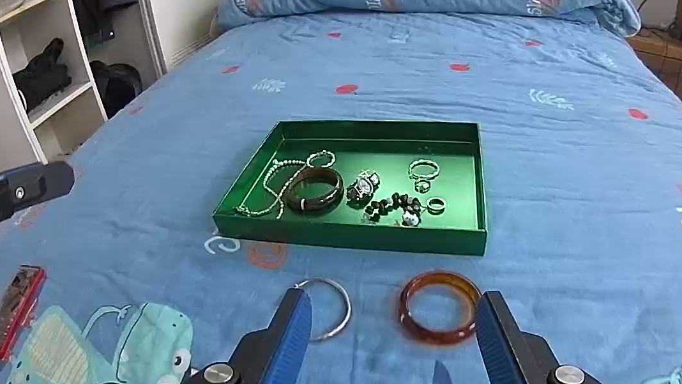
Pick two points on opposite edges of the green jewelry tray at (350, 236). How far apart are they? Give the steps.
Actual span ~ 30.8 cm
Edge pixels: (237, 177), (484, 190)
Span in the image = sqrt((484 - 237)**2 + (190 - 177)**2) = 247 px
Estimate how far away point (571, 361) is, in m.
0.29
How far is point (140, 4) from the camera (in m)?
1.19
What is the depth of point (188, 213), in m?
0.47
